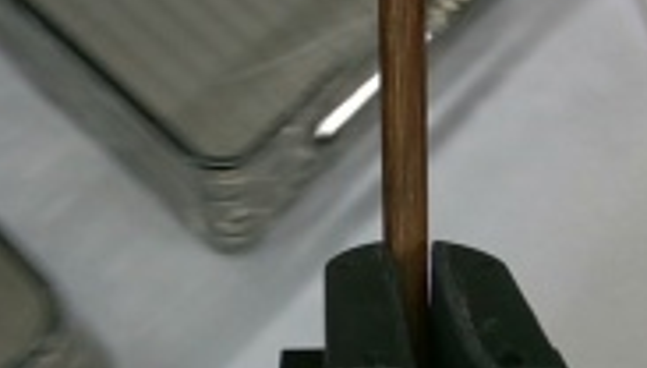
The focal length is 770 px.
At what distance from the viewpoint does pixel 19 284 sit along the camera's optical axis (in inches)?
9.23

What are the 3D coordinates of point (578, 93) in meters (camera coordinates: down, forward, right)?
(-0.032, 0.275, 0.091)

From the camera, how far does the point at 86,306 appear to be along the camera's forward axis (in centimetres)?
23.5

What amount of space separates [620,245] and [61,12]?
0.670 feet

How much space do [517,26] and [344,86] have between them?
0.114 meters

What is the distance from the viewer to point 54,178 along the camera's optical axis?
0.248 metres

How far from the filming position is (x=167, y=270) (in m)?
0.241

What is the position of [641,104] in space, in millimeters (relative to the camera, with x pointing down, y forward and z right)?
(-28, 275, 114)

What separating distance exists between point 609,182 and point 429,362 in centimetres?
19.5

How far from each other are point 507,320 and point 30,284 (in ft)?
0.617

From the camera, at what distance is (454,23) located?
261 mm

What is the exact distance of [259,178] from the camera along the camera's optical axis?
0.631 feet

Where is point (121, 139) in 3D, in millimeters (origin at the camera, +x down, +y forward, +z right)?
(-12, 222, -57)

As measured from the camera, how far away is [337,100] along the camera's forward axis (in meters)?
0.198

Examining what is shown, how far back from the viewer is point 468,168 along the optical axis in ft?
0.857

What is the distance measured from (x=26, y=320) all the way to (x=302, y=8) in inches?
5.44

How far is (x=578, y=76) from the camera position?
0.277 m

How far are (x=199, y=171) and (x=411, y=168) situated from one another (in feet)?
0.300
